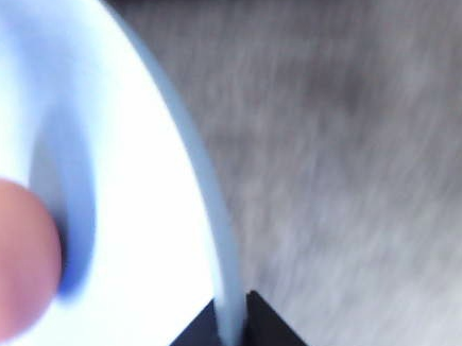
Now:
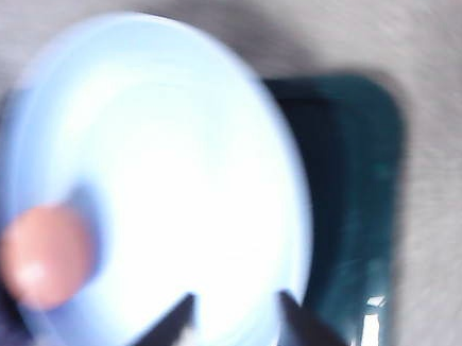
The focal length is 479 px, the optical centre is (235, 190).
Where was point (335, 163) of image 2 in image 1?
out of view
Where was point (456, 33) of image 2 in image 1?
out of view
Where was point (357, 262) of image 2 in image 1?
out of view
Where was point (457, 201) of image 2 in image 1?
out of view
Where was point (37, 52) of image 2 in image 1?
out of view
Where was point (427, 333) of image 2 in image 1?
out of view
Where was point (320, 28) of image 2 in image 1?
out of view
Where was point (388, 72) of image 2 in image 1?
out of view
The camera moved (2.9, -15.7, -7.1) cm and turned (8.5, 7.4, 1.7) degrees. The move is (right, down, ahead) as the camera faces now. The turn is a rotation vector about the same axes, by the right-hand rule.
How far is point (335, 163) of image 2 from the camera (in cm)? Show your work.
In image 1: out of view, so can't triangulate
Estimated depth ≈ 20.7 cm
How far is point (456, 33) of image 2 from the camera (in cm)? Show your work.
In image 1: out of view, so can't triangulate
Estimated depth ≈ 18.4 cm
